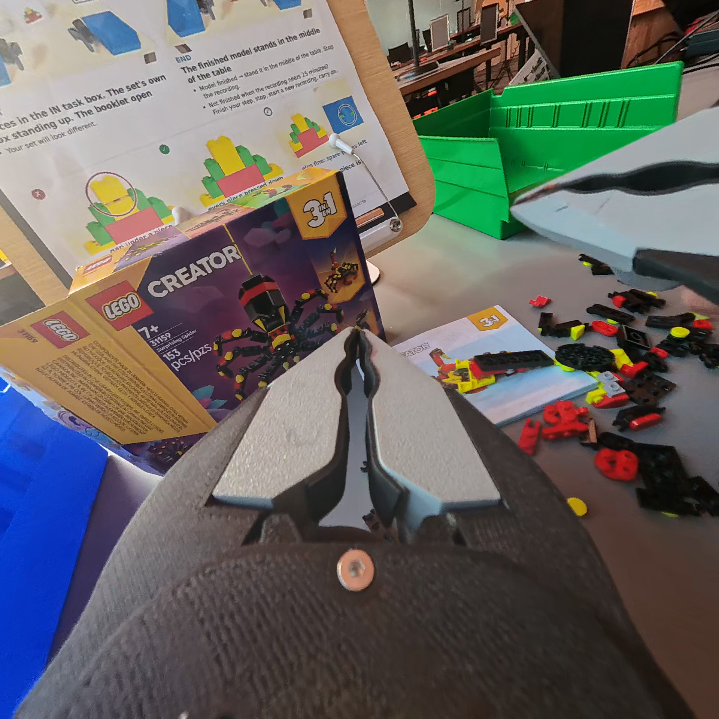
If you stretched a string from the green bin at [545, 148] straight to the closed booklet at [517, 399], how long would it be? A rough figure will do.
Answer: 18 inches
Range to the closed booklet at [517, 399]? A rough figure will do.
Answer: 8 inches
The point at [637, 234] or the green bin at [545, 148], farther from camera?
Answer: the green bin at [545, 148]
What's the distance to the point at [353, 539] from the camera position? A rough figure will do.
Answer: 6 inches
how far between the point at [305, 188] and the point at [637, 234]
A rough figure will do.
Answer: 6 inches
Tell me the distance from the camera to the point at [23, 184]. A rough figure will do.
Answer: 8 inches
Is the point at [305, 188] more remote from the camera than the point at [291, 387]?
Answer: yes
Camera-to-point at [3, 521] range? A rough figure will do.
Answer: 6 inches
